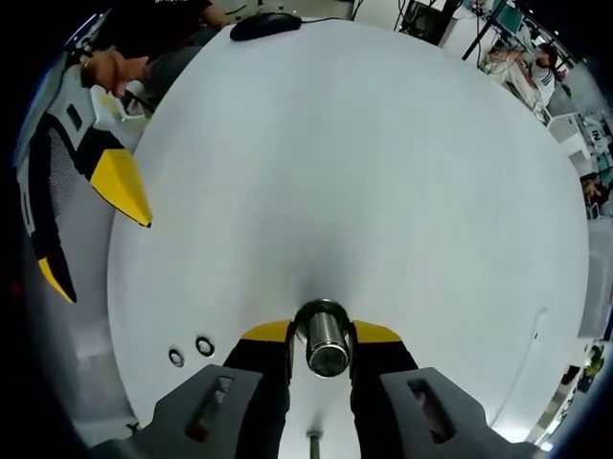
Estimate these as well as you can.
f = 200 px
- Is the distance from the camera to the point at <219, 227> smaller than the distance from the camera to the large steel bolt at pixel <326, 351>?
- No.
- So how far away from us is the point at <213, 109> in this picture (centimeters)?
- Estimated at 15.9 cm.
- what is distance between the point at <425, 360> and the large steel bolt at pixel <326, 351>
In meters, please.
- Estimated: 0.122 m.
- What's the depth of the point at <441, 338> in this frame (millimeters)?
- I'd estimate 132 mm.
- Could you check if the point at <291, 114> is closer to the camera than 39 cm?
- Yes.
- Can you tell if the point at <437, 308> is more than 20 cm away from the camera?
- No.
